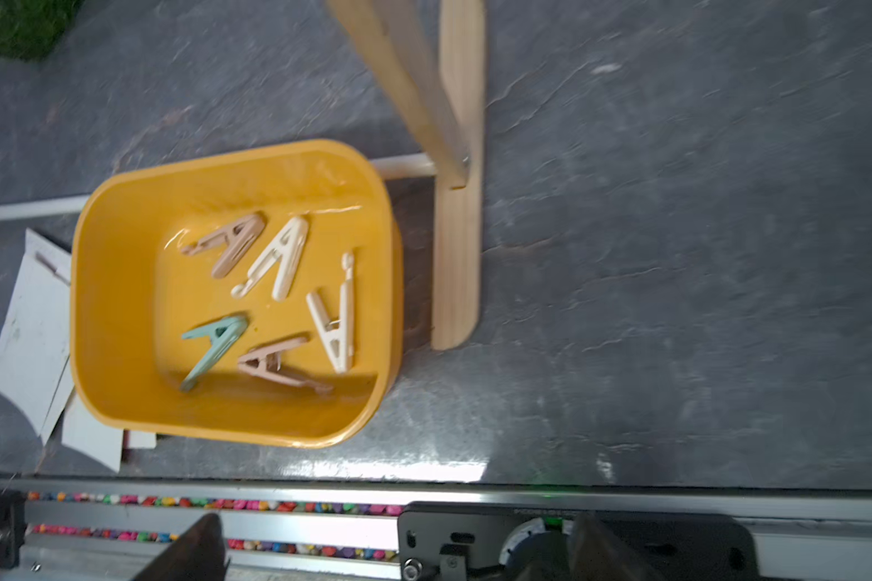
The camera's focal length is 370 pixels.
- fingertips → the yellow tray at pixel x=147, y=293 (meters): 0.314
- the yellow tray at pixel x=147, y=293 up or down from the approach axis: down
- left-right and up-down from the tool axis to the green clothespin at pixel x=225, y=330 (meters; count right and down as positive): (-0.137, 0.049)
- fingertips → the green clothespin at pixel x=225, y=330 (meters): 0.249
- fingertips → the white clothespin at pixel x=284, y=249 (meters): 0.223
